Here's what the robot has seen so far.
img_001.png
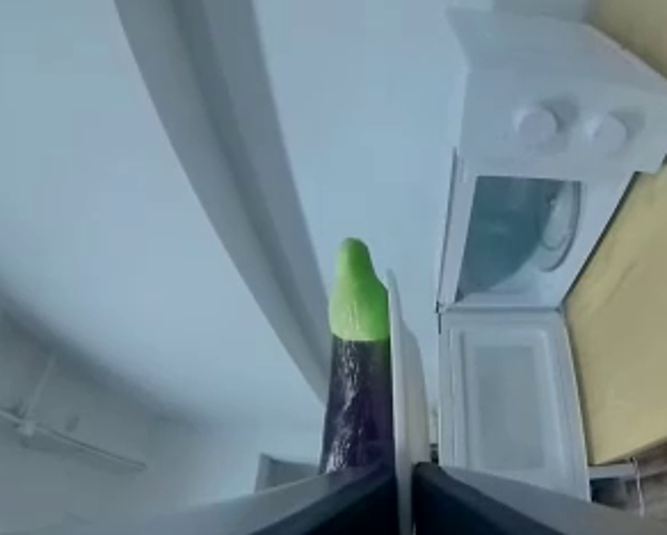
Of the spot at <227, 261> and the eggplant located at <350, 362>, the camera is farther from the spot at <227, 261>.
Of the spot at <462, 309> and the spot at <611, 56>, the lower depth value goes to the spot at <611, 56>.
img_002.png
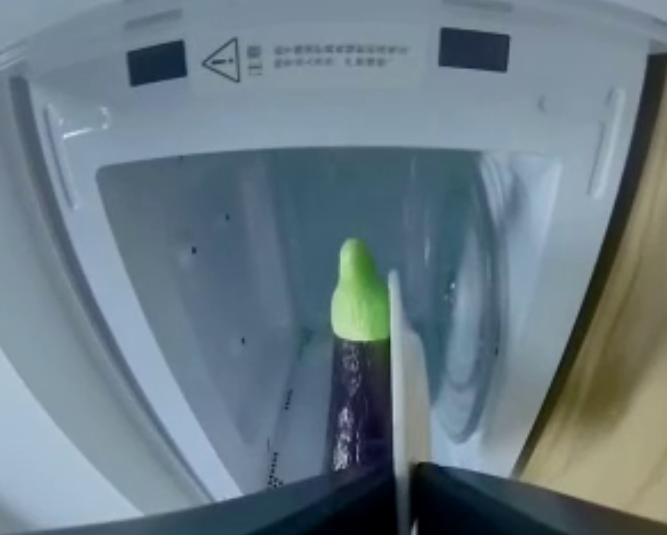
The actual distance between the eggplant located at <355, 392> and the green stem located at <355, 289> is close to 39 millimeters.
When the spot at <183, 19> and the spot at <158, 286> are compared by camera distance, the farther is the spot at <158, 286>.
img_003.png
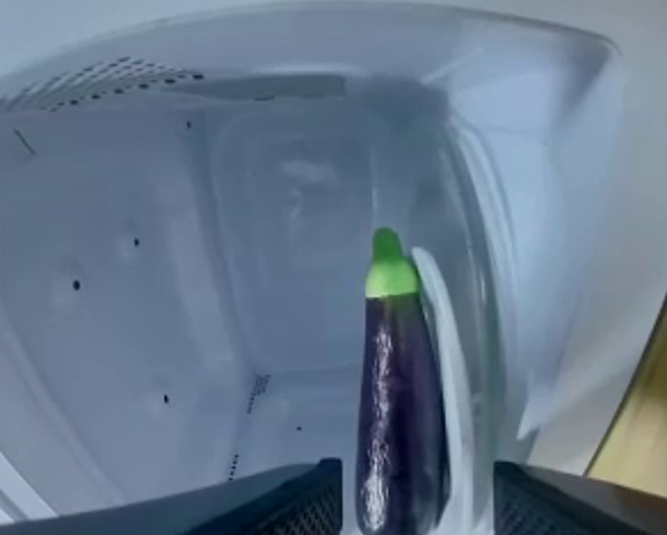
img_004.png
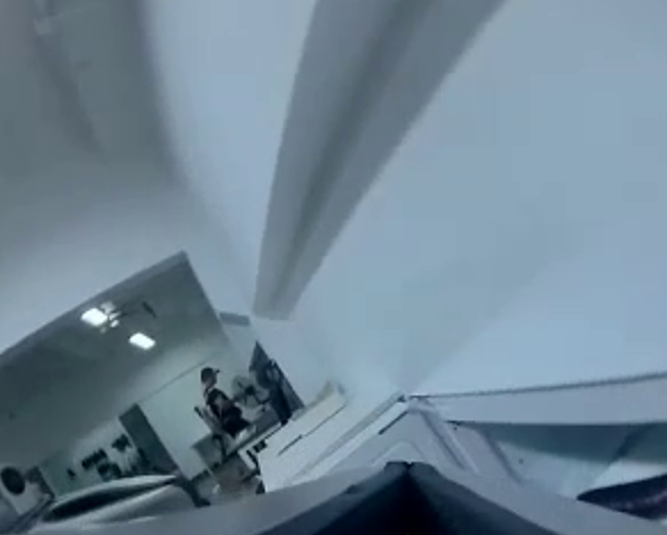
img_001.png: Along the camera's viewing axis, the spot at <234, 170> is 896 millimeters out.
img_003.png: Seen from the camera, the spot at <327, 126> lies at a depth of 254 millimeters.
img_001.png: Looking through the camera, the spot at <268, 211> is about 997 millimeters away.
